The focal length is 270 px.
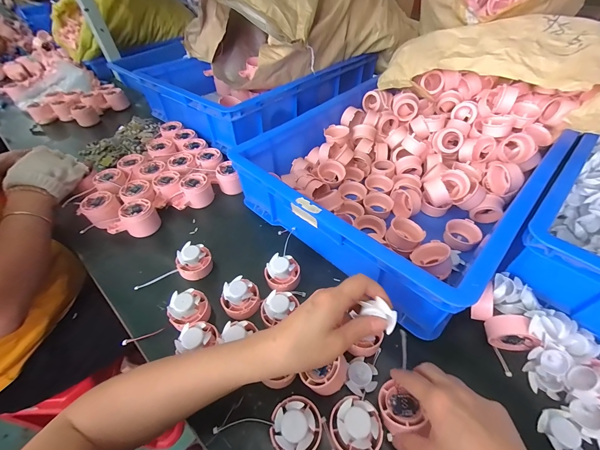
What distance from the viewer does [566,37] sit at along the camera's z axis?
0.458 m

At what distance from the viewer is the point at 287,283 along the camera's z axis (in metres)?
0.411

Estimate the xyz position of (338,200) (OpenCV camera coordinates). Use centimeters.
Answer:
(7.0, -4.5, 49.7)

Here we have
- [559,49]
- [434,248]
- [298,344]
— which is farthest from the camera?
[559,49]

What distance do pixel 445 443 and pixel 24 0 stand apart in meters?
2.857

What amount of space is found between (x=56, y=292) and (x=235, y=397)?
465mm

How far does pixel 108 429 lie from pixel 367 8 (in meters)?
0.910

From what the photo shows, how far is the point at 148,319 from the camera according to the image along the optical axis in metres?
0.436

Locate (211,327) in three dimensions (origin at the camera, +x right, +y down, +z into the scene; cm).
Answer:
(-12.1, 14.0, 37.0)

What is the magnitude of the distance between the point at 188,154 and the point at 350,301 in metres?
0.504

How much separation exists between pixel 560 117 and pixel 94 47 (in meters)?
1.276

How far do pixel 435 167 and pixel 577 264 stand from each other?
0.258 meters

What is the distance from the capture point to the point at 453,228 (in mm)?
457

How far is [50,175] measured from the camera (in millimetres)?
486

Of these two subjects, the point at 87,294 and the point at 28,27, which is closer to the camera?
the point at 87,294

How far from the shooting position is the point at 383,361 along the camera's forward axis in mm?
346

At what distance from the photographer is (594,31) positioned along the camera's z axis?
0.451 meters

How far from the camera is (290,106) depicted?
2.135ft

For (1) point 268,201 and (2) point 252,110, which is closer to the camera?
(1) point 268,201

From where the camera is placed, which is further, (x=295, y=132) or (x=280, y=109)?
(x=280, y=109)

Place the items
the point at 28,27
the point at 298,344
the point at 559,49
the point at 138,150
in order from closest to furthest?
the point at 298,344 → the point at 559,49 → the point at 138,150 → the point at 28,27

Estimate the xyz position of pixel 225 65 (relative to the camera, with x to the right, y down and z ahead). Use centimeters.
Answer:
(-21.4, -45.4, 77.2)

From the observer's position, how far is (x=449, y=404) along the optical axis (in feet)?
0.756
